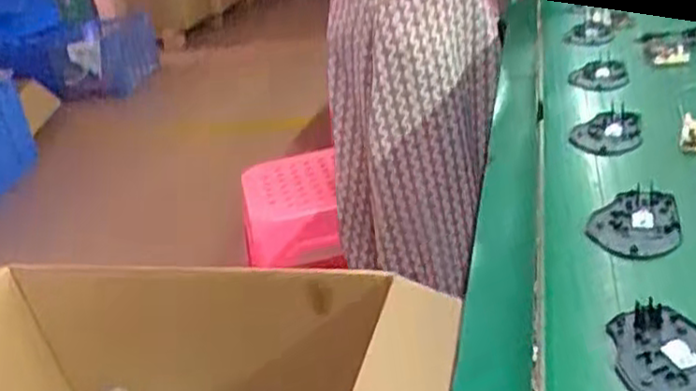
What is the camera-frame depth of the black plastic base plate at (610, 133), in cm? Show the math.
Opposite edges: (568, 137), (641, 130)
Physical size across the line of sight ≈ 8.4 cm
Apparent size = √((641 − 568)² + (137 − 130)²) = 73 px
Focal length ≈ 740 px
Depth = focal length × physical size / apparent size = 740 × 8.4 / 73 = 85.2 cm
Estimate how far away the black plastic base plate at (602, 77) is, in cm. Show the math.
Opposite edges: (567, 78), (628, 76)
Physical size across the line of sight ≈ 8.5 cm
Apparent size = √((628 − 567)² + (78 − 76)²) = 61 px
Depth = focal length × physical size / apparent size = 740 × 8.5 / 61 = 103.1 cm
